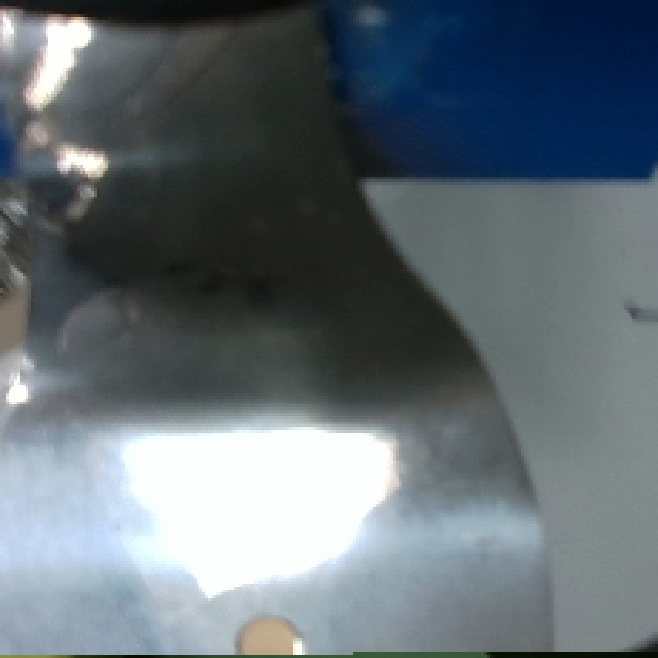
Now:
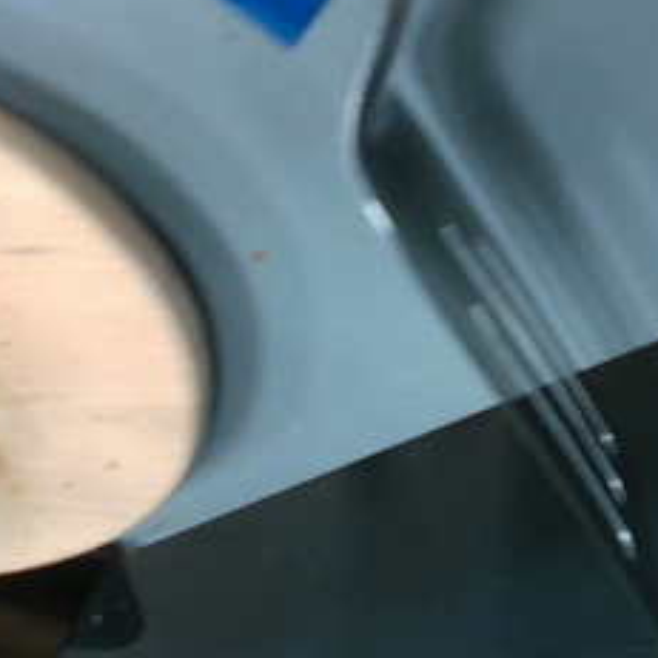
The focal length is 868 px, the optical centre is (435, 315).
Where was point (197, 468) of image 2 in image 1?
out of view
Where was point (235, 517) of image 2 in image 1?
out of view
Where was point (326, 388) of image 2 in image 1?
out of view
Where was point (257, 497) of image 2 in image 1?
out of view
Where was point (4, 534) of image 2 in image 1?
out of view
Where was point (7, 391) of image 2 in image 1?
out of view
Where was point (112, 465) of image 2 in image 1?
out of view
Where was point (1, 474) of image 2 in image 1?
out of view
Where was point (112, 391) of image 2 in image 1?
out of view
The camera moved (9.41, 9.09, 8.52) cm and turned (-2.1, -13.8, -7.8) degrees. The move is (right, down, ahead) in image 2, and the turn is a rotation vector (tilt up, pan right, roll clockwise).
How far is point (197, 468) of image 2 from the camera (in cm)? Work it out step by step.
Match in image 1: out of view, so can't triangulate
Estimated depth ≈ 18.6 cm
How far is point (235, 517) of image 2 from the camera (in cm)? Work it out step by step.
Match in image 1: out of view, so can't triangulate
Estimated depth ≈ 20.1 cm
